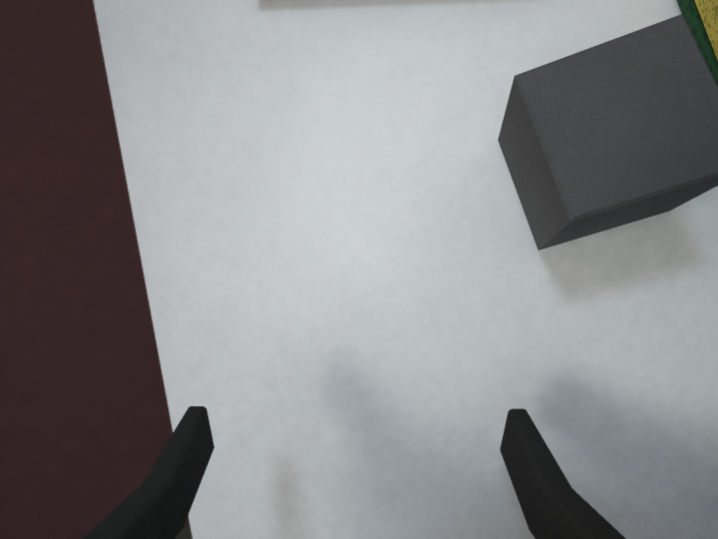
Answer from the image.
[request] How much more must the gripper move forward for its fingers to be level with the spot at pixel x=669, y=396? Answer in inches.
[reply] 0.8 inches
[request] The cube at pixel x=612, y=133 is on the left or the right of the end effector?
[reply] right
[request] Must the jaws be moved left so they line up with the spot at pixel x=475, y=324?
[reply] no
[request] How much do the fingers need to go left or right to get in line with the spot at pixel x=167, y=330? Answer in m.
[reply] 0.074 metres to the left
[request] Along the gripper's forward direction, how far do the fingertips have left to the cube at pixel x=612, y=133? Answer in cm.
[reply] 2.7 centimetres
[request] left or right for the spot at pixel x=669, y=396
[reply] right
